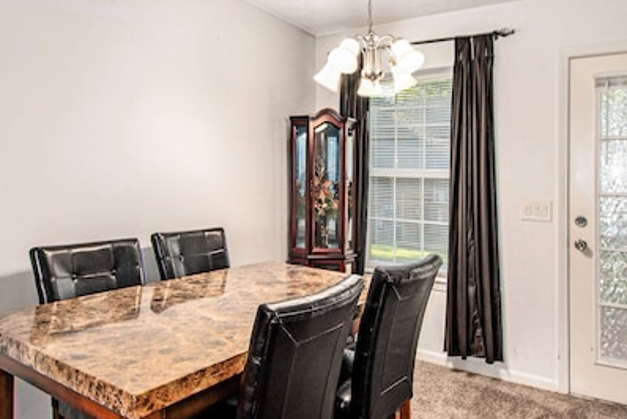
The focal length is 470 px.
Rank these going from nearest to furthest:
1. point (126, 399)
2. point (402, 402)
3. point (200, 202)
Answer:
1. point (126, 399)
2. point (402, 402)
3. point (200, 202)

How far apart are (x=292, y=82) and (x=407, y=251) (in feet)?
5.37

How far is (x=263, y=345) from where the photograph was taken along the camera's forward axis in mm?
1158

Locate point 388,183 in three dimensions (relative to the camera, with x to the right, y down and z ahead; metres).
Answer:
(0.61, -0.21, 3.77)

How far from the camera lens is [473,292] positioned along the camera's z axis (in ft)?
10.5

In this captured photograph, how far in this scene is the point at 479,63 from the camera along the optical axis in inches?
124

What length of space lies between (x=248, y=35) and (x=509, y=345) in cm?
282

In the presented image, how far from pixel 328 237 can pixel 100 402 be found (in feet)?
7.96

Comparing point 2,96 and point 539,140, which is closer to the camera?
point 2,96

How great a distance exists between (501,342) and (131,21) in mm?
3031

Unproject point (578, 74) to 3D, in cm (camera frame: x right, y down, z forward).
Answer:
(171, -87, 289)

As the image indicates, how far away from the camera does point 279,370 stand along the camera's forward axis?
121 cm

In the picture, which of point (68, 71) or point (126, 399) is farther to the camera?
point (68, 71)

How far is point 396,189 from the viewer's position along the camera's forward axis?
12.2 ft

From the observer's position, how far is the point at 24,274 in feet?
7.04

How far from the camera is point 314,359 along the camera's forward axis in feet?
4.31

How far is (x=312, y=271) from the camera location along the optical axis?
8.15ft

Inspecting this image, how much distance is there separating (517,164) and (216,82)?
2.09 m

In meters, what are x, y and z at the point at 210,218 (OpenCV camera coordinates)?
(-0.66, 0.05, 3.06)

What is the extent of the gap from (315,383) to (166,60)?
210 centimetres

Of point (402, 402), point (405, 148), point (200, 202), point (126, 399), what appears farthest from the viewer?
point (405, 148)

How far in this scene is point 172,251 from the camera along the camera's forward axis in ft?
8.10

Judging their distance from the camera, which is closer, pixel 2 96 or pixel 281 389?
pixel 281 389
